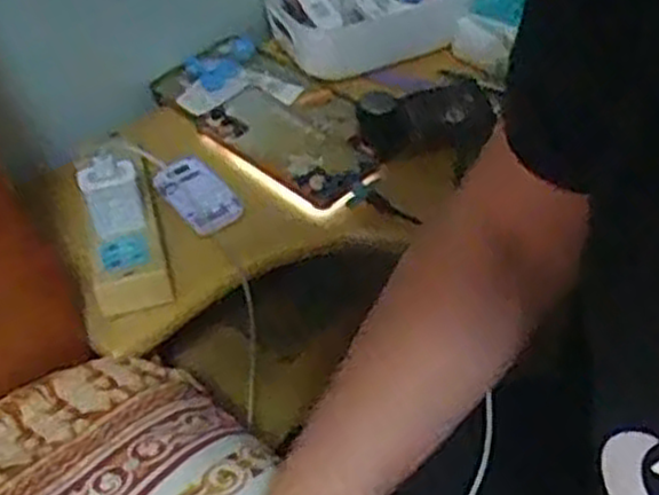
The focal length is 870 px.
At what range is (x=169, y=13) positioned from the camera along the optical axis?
31.37 inches

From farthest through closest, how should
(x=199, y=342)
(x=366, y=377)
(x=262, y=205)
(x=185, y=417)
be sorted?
(x=199, y=342), (x=262, y=205), (x=185, y=417), (x=366, y=377)

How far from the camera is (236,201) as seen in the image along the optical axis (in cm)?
73.5

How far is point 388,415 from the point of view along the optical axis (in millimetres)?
433

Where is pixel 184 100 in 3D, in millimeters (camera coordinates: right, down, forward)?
(-139, -142, 845)

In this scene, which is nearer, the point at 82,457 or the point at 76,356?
the point at 82,457

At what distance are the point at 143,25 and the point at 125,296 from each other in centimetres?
26.4

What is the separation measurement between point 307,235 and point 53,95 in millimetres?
250

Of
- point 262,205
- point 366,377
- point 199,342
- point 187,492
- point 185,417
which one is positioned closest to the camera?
point 366,377

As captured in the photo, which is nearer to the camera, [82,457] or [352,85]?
[82,457]

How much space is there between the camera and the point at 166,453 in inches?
21.27

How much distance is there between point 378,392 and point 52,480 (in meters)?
0.220

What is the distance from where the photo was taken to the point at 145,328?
2.176 ft

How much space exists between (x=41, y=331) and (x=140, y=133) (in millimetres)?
278

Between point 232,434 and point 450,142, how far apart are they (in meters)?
0.347

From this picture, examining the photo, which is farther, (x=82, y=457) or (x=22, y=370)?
(x=22, y=370)

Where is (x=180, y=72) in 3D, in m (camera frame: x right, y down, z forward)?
(-0.145, -0.170, 0.854)

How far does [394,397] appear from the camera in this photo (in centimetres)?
43.5

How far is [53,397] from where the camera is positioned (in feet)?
1.957

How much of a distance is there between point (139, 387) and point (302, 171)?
0.787 feet

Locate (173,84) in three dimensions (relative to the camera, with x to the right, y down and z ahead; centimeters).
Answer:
(-15.0, -15.8, 84.9)

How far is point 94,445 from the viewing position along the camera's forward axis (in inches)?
21.75

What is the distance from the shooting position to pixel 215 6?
0.848m
